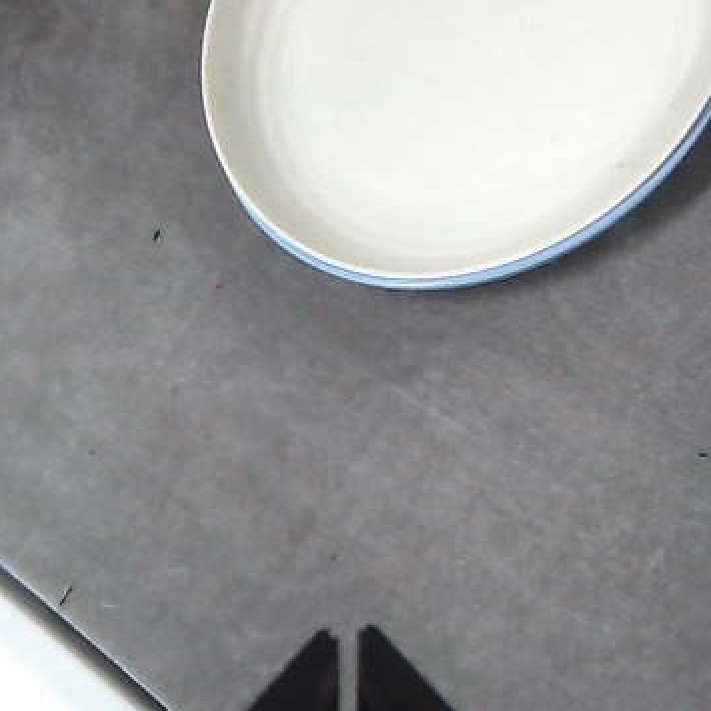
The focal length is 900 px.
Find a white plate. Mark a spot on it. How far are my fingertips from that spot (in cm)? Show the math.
Where the fingertips would meet: pixel (350, 659), depth ≈ 12.3 cm
White plate: pixel (428, 126), depth ≈ 35.4 cm
Ahead = object depth - fingertip depth = 35.4 - 12.3 = 23.1 cm
Right of the fingertips ≈ 3.2 cm
Down from the fingertips ≈ -15.4 cm
Distance = sqrt(ahead^2 + right^2 + down^2) = sqrt(23.1^2 + 3.2^2 + (-15.4)^2) = 27.9 cm
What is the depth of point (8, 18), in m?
0.46
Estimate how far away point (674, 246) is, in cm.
31.2
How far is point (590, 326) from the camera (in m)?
0.32
